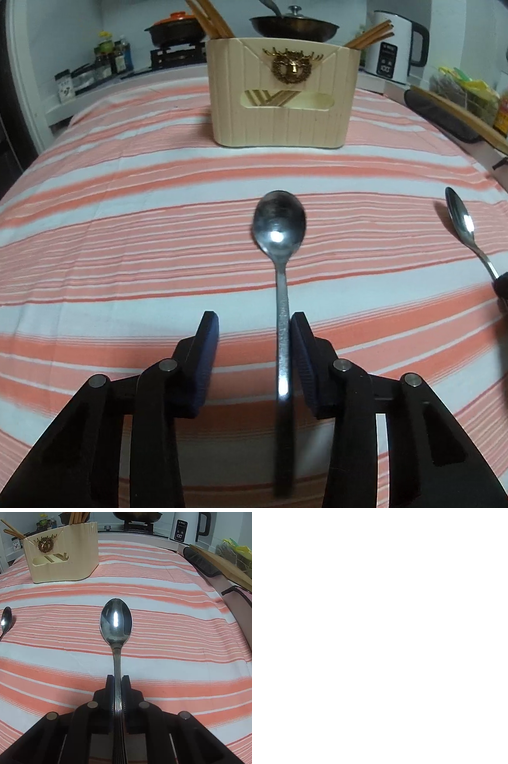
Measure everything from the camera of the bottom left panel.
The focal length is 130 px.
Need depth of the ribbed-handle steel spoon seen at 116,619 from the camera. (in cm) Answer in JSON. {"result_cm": 15.2}
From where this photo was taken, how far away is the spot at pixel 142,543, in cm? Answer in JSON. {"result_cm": 50.4}
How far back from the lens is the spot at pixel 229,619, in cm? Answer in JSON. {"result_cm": 19.8}
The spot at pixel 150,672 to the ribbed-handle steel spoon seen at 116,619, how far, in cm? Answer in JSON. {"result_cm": 7.0}
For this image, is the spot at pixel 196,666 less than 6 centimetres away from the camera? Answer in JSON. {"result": false}
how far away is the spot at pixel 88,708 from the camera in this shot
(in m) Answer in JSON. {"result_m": 0.068}
